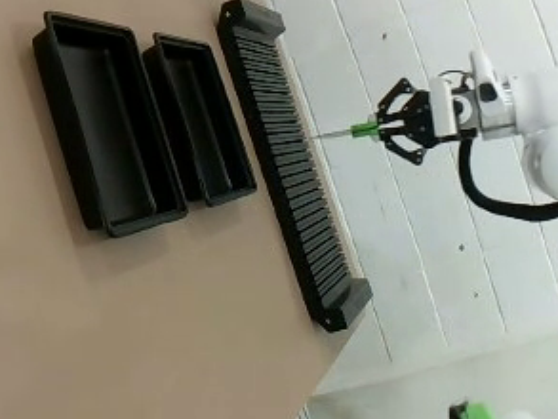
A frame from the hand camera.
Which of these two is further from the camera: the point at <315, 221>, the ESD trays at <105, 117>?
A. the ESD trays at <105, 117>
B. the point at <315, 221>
B
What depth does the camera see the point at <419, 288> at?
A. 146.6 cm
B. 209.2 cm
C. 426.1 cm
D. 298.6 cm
B
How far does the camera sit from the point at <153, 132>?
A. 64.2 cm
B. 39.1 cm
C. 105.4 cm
A
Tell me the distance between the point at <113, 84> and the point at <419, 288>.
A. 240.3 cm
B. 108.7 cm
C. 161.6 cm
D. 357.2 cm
C
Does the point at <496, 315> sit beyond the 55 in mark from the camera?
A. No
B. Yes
B
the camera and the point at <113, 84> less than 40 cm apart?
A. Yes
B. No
B
